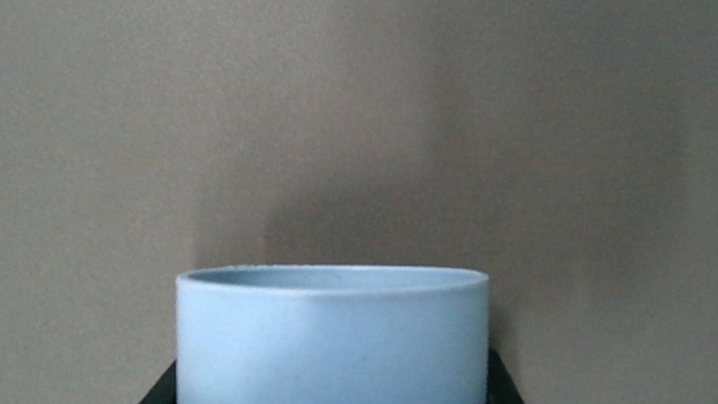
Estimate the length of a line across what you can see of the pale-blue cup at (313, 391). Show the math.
Actual size ≈ 6.6 cm
Endpoints: (177, 391), (484, 391)
Size in the image = 484 − 177 = 307 px
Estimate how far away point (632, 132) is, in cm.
17.5
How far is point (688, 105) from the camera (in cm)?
17.5
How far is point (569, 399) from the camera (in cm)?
16.8
